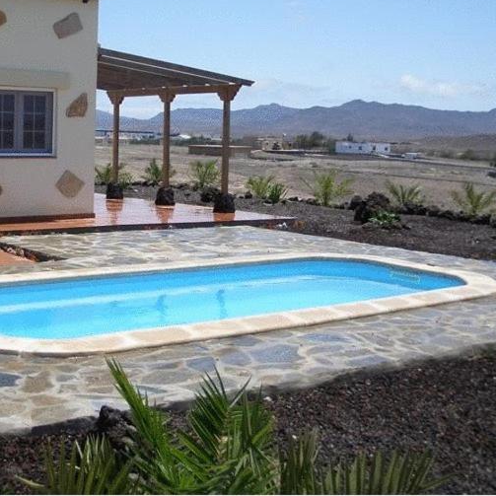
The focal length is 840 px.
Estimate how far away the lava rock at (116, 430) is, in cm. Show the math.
Edge pixels: (116, 408), (116, 448)
Real span ≈ 20.5 cm
Apparent span = 448 - 408 = 40 px
Distance = focal length * real span / apparent span = 840 * 20.5 / 40 = 430.5 cm
